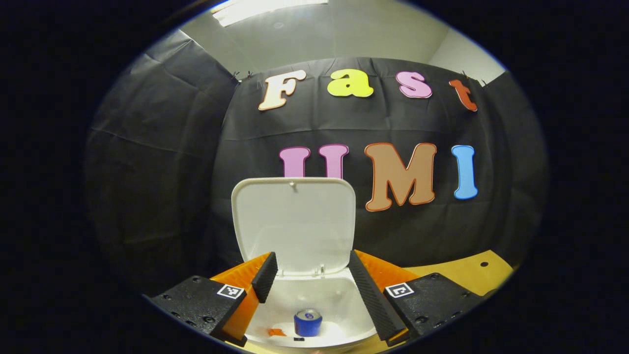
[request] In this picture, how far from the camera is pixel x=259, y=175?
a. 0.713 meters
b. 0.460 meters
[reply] a.
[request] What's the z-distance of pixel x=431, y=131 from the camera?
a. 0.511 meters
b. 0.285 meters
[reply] a.
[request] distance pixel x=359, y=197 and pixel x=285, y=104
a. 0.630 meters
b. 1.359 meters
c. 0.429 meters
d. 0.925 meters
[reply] a.
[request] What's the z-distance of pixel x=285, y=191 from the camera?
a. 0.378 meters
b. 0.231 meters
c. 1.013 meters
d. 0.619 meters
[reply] b.
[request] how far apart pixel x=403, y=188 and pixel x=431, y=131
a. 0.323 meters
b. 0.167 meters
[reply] a.
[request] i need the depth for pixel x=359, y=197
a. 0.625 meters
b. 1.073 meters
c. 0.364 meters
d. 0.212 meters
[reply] a.
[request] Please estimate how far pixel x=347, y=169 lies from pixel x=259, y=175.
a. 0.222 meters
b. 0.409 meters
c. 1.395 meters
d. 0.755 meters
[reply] b.
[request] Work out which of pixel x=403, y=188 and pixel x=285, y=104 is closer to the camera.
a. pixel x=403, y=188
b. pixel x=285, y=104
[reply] a.
